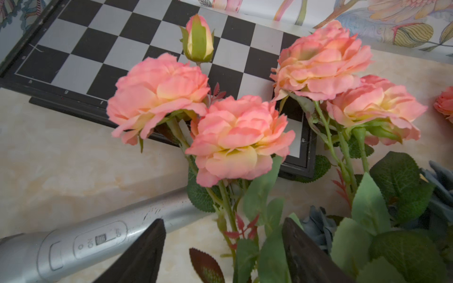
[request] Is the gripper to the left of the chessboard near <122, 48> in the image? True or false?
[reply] False
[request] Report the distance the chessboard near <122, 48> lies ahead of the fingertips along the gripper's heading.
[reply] 5.1 in more.
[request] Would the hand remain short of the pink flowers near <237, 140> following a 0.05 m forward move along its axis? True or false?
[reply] False
